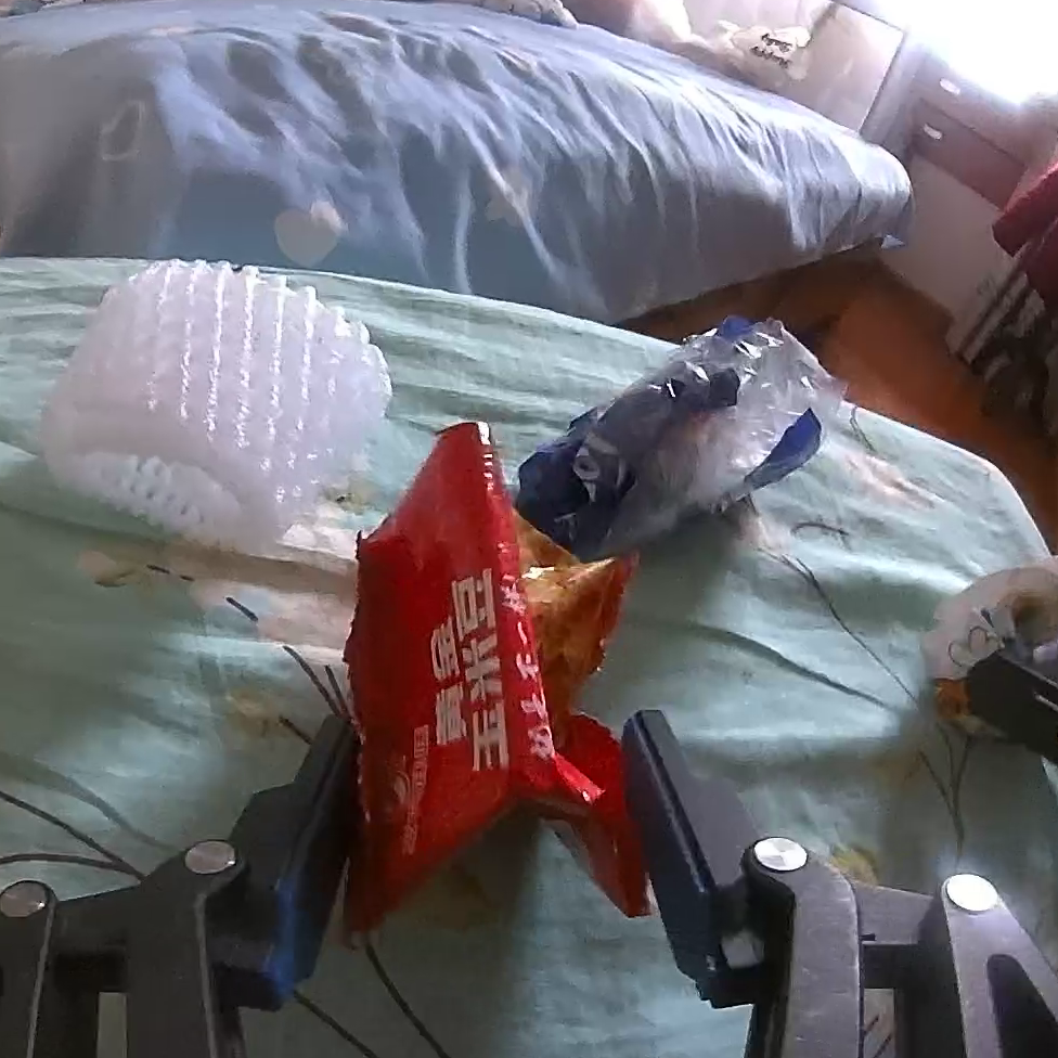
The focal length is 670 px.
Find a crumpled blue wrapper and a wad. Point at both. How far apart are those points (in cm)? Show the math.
Crumpled blue wrapper: at (681, 446), depth ≈ 16.4 cm
Wad: at (1016, 619), depth ≈ 15.8 cm
Gap across the image ≈ 12.0 cm
Depth gap = 16.4 - 15.8 = 0.6 cm
Straight-line distance = sqrt(gap across the image^2 + depth gap^2) = sqrt(12.0^2 + 0.6^2) = 12.0 cm
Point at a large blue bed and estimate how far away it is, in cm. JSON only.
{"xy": [375, 120], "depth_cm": 30.8}
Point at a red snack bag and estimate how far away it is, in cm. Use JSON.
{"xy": [464, 684], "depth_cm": 8.9}
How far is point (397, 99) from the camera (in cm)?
32.1
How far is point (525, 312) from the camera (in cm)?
25.0
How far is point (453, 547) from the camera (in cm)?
10.2
